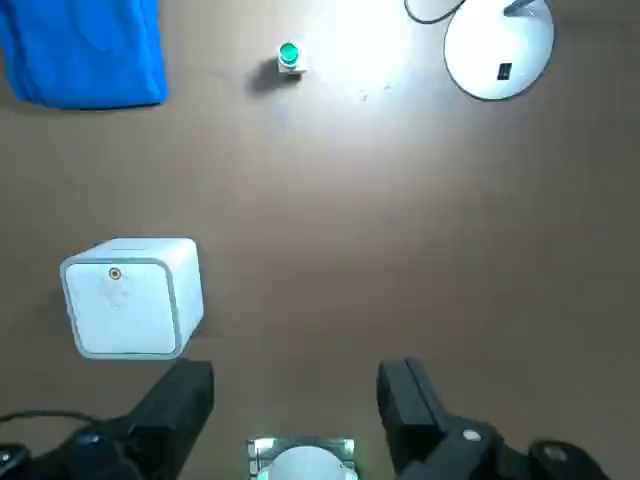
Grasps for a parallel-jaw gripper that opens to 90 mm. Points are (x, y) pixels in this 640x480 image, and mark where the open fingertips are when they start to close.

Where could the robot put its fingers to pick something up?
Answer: [[292, 37], [292, 78]]

